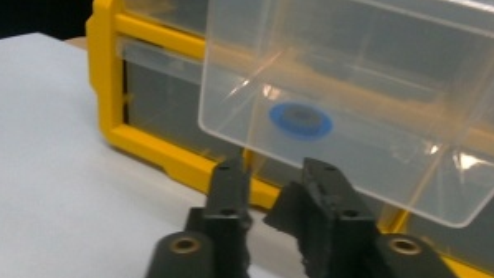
distance from camera to the blue disc, in centimeters? A rough figure will do. Just the number.
Answer:
14
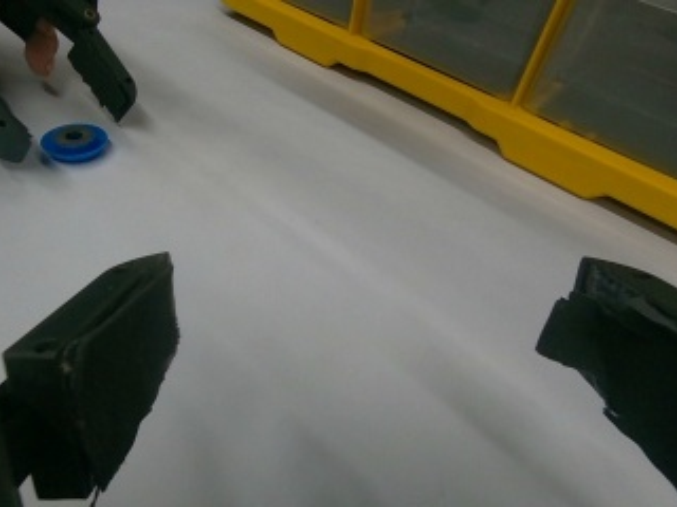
distance from camera to the blue disc, in centimeters? A rough figure will do. Just the number.
Answer:
22
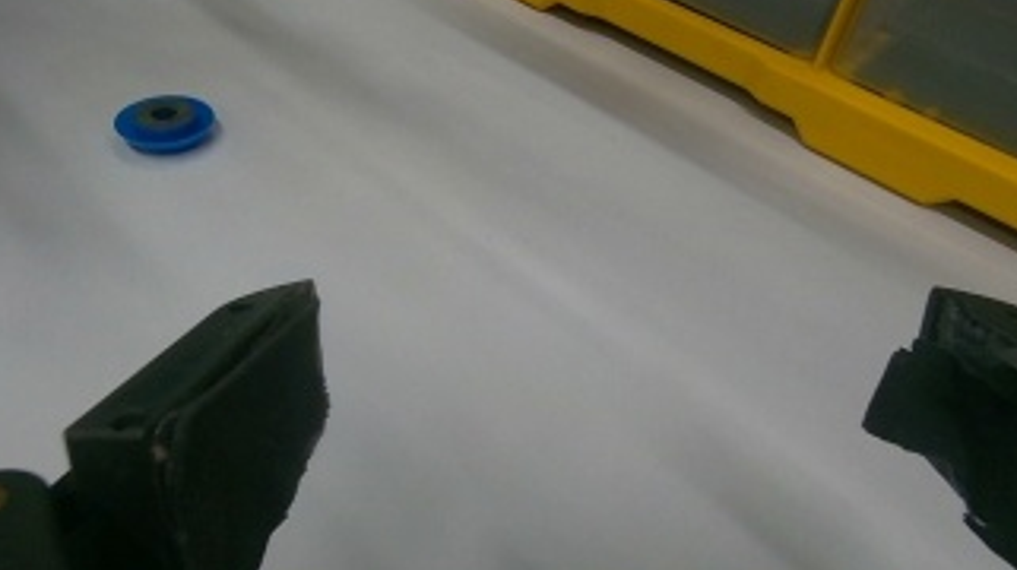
distance from camera to the blue disc, in centimeters? A rough figure will do. Just the number.
Answer:
22
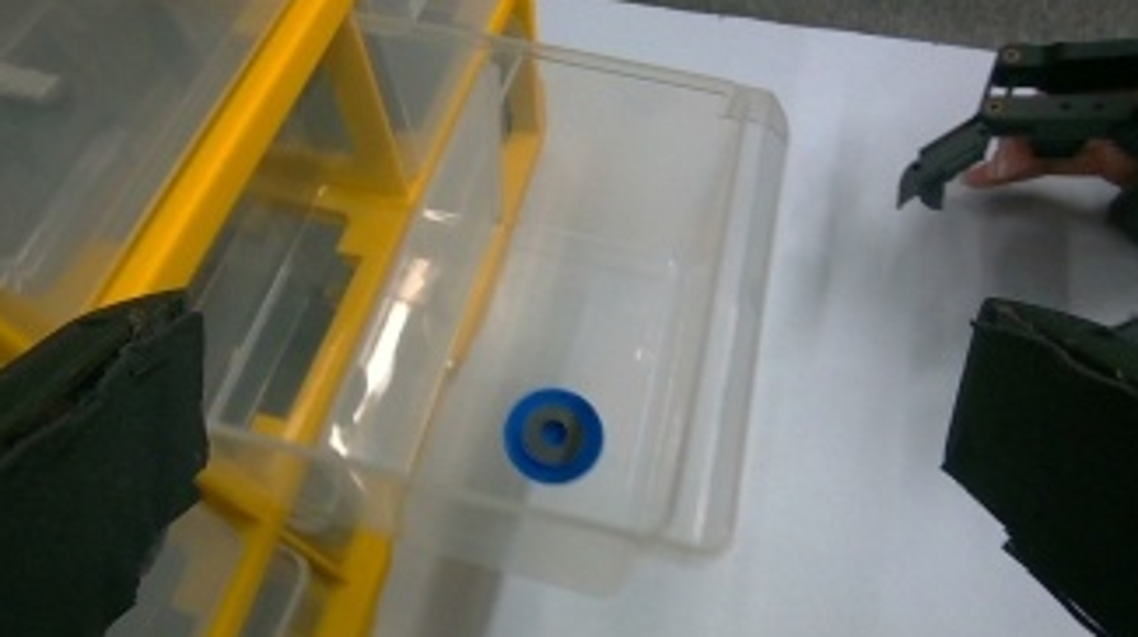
distance from camera to the blue disc, in centimeters? A rough figure will do. Just the number.
Answer:
22
